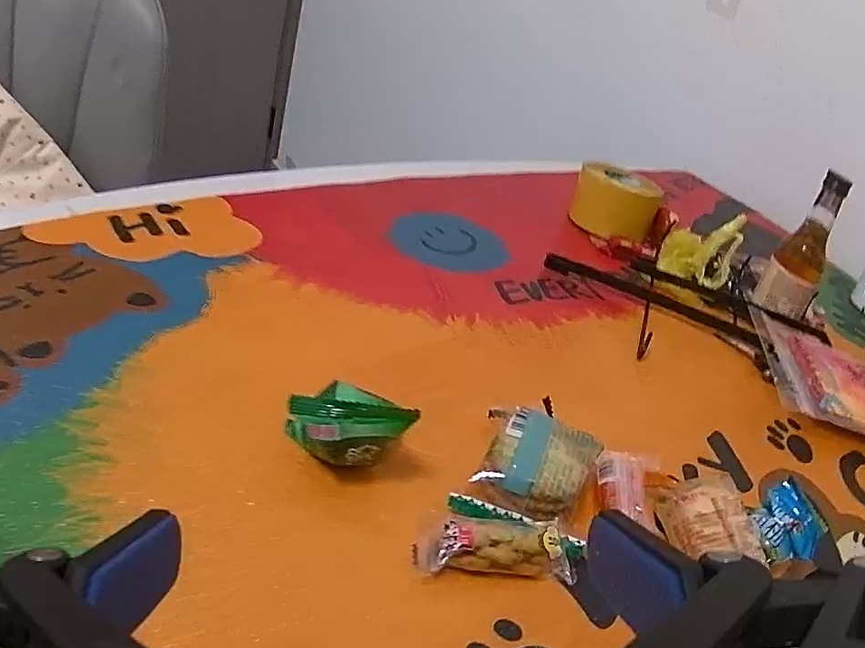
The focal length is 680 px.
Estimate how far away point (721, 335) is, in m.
0.48
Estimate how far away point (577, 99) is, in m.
1.07
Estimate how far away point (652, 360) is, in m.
0.43
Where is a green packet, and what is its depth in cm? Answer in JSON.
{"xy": [345, 424], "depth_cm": 27.9}
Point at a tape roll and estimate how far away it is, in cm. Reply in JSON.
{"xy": [616, 203], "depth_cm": 55.6}
